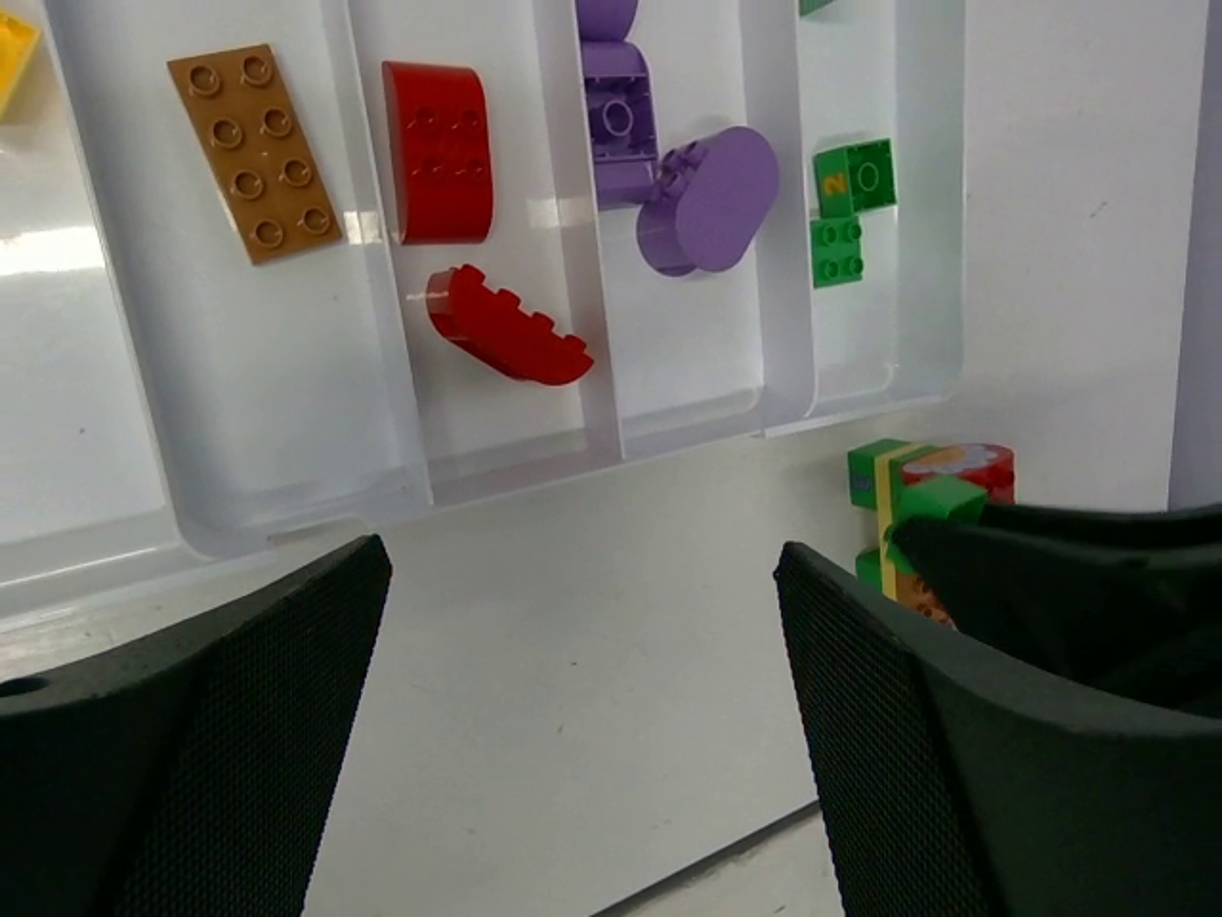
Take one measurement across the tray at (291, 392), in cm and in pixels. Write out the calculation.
Physical span ≈ 38.2 cm
Edge pixels: (75, 307), (961, 307)
Span in pixels = 961 − 75 = 886 px
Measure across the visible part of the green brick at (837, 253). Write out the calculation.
Physical span ≈ 3.1 cm
Edge pixels: (835, 218), (839, 282)
Span in pixels = √((839 − 835)² + (282 − 218)²) = 64 px
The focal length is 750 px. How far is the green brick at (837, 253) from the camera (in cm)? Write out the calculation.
Depth = focal length × physical span ÷ span in pixels = 750 × 3.1 ÷ 64 = 36.3 cm
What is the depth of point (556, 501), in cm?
33.1
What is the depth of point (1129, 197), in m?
0.50
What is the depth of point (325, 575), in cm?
12.0
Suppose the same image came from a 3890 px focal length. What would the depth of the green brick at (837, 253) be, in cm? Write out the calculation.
Depth = focal length × physical span ÷ span in pixels = 3890 × 3.1 ÷ 64 = 188.4 cm
